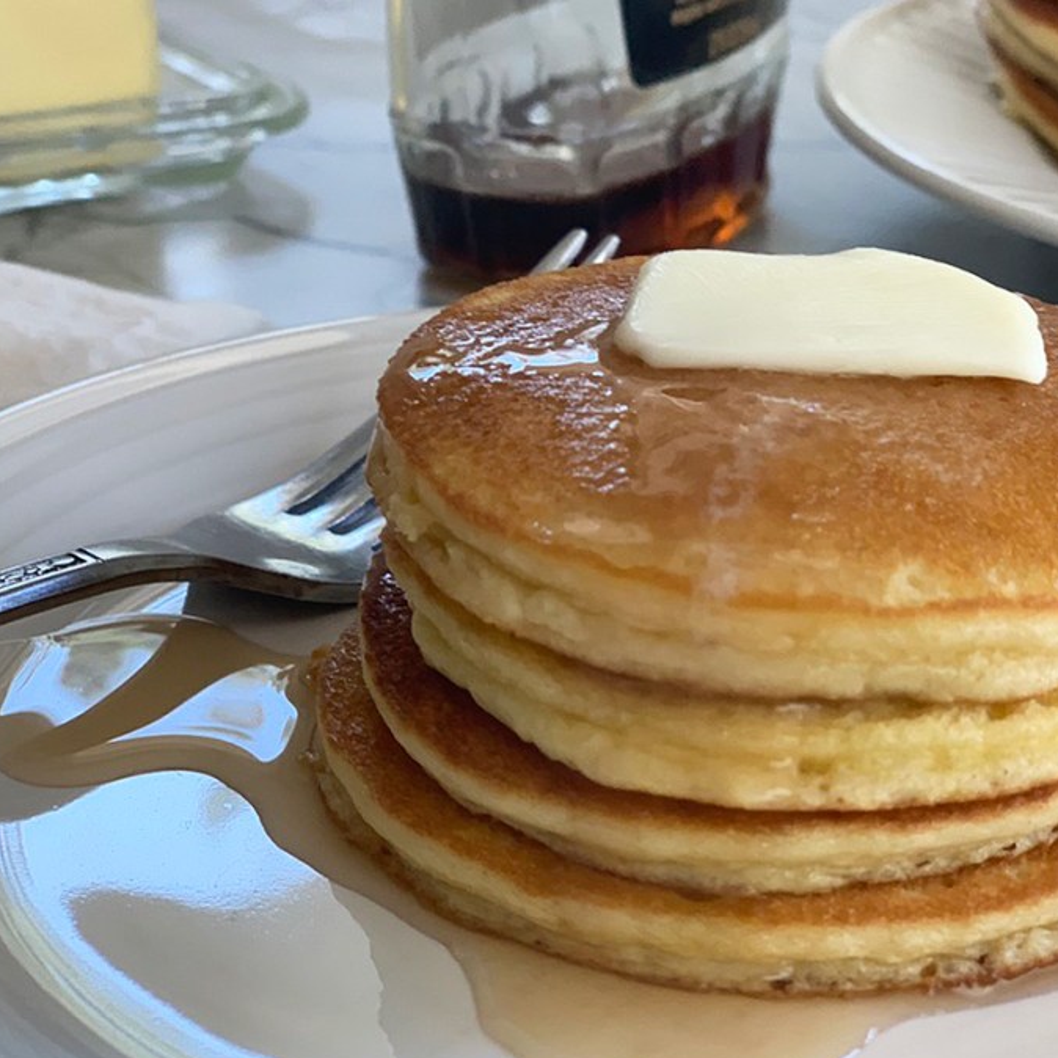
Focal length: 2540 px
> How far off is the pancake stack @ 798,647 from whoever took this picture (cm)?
The pancake stack @ 798,647 sits 26.5 centimetres from the camera.
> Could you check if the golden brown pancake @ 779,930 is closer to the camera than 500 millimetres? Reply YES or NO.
YES.
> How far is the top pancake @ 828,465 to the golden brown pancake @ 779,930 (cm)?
Going straight from the top pancake @ 828,465 to the golden brown pancake @ 779,930 covers 5.0 centimetres.
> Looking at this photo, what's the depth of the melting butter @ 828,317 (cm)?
Relative to the camera, the melting butter @ 828,317 sits at a depth of 30.0 centimetres.
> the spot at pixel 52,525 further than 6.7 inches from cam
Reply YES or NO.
YES.
